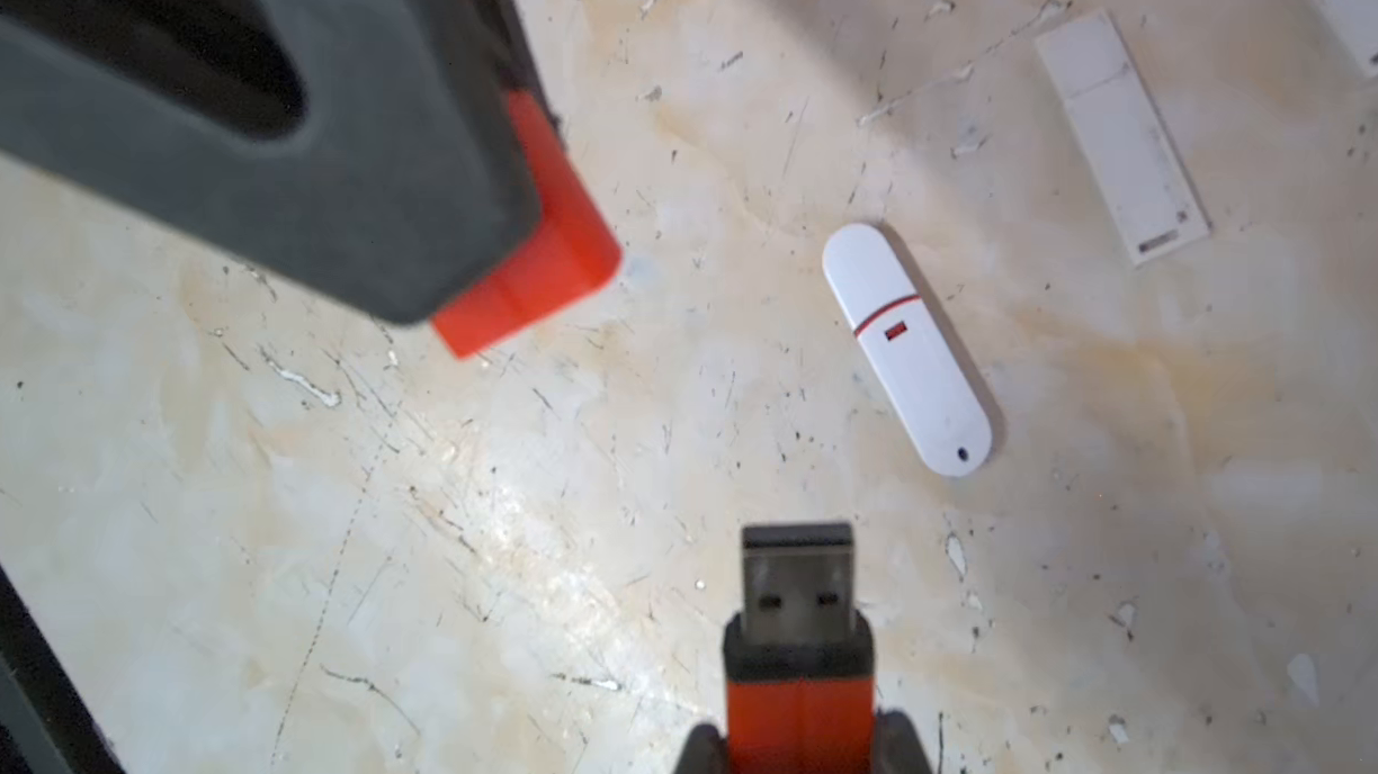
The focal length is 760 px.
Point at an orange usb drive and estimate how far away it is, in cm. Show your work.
Location: (796, 635)
Edges: (726, 716), (872, 711)
Size in pixels = √((872 - 726)² + (716 - 711)²) = 146 px
Real size ≈ 1.6 cm
Depth = focal length × real size / size in pixels = 760 × 1.6 / 146 = 8.3 cm
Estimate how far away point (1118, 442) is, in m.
0.177
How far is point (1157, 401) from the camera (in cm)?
17.7
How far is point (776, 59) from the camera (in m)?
0.193
